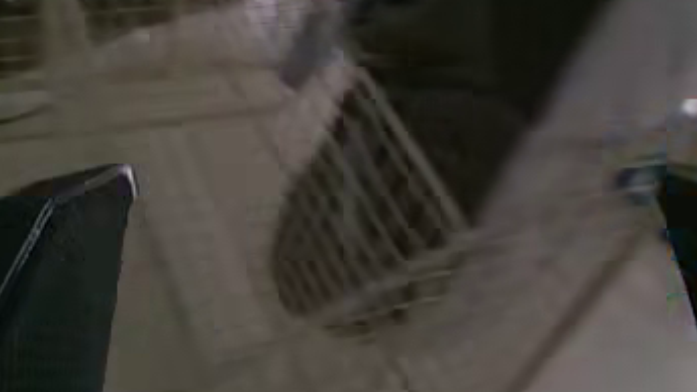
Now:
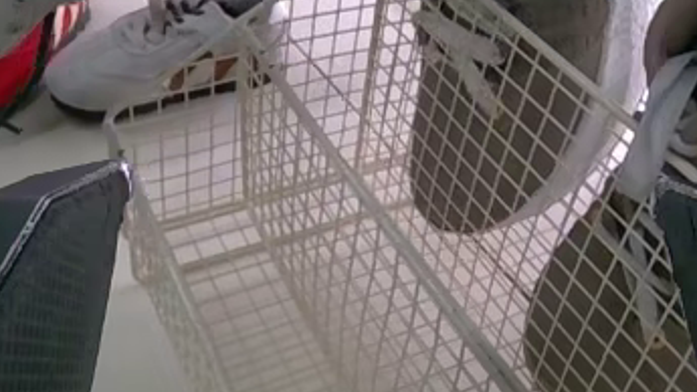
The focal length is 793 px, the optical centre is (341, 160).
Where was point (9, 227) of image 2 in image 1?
on the gripper
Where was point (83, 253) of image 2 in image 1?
on the gripper
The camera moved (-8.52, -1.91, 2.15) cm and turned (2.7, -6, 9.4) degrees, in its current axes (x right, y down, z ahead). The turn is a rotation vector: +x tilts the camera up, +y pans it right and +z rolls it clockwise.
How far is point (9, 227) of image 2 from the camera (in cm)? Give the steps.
In image 1: it moves with the camera, so can't triangulate
Depth ≈ 7.3 cm
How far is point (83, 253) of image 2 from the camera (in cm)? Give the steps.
In image 1: it moves with the camera, so can't triangulate
Depth ≈ 8.6 cm
